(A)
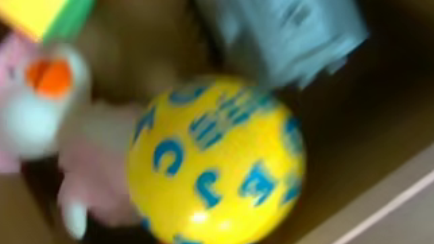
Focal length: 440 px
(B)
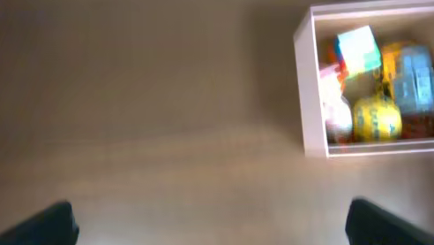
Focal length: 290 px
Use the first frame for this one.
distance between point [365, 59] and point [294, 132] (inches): 3.8
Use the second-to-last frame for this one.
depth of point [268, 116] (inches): 5.7
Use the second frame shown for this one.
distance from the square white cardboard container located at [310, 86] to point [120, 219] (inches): 14.2
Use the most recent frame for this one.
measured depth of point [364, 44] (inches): 16.5
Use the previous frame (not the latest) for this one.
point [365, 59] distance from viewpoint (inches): 8.9
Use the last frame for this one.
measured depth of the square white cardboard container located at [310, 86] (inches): 15.8
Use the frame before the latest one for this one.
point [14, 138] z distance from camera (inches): 7.0
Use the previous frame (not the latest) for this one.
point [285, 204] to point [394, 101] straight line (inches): 3.2
